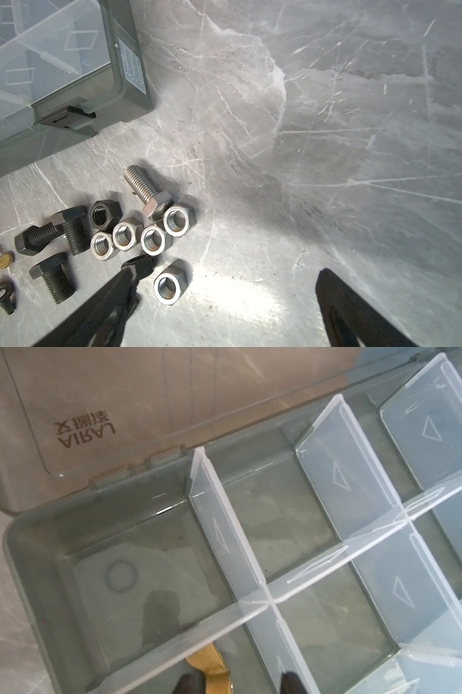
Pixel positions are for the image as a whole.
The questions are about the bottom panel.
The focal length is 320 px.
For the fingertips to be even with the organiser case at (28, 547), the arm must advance 39 millimetres.
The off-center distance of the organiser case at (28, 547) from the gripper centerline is 77 millimetres to the left.
